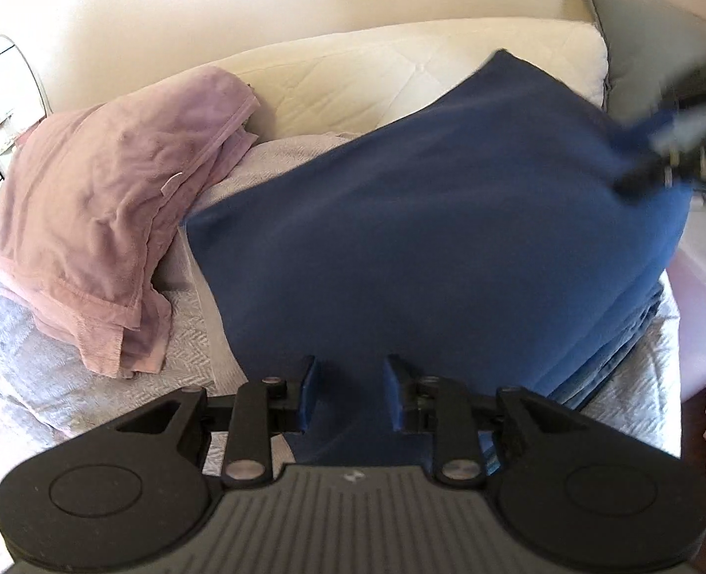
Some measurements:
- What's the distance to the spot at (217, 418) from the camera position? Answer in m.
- 0.090 m
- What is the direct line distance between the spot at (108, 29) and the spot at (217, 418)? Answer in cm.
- 107.1 cm
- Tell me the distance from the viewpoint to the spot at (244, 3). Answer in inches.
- 22.4 in
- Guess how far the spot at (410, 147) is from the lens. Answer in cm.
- 22.5 cm
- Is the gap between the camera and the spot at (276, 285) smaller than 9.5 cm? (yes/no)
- No
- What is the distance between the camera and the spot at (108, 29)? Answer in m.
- 0.623 m
